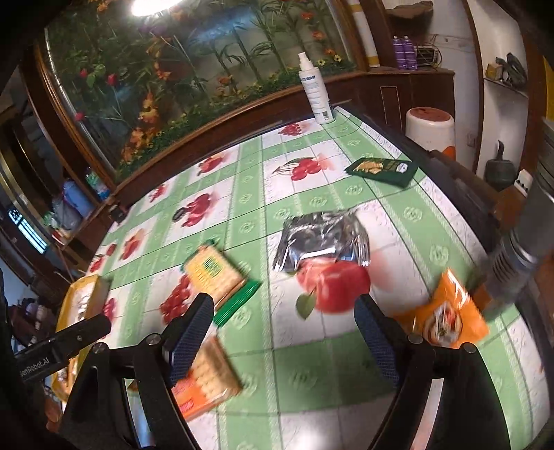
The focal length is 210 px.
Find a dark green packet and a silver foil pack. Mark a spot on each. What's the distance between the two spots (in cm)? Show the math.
Dark green packet: at (395, 172), depth: about 22.8 cm
Silver foil pack: at (335, 235), depth: about 19.4 cm
Gap in the image plane: about 11.9 cm
Depth gap = 22.8 - 19.4 = 3.4 cm
Straight-line distance = sqrt(gap in the image plane^2 + depth gap^2) = sqrt(11.9^2 + 3.4^2) = 12.4 cm
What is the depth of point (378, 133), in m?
0.301
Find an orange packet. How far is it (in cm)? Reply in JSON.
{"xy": [450, 321], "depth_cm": 11.3}
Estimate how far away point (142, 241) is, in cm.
38.8
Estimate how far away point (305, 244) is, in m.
0.199
